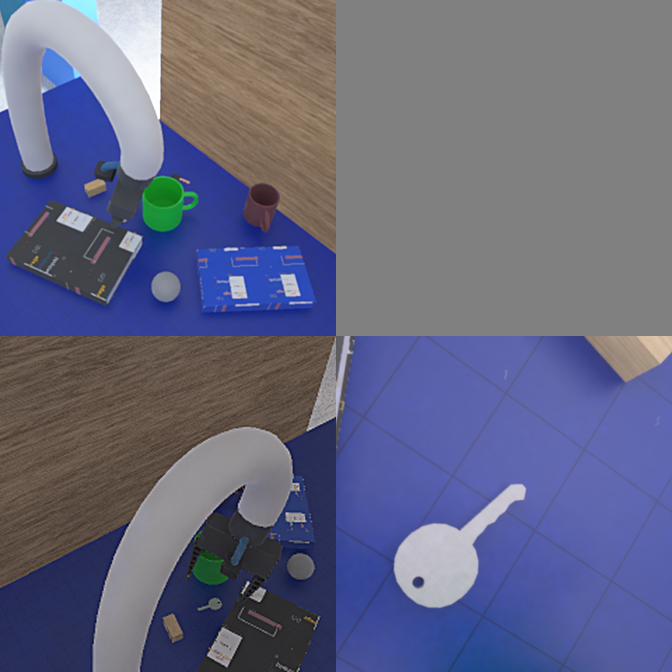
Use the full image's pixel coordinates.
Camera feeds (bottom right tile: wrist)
Input: Determine whether the key is positioned to the right of the gripper in the frame.
Output: no
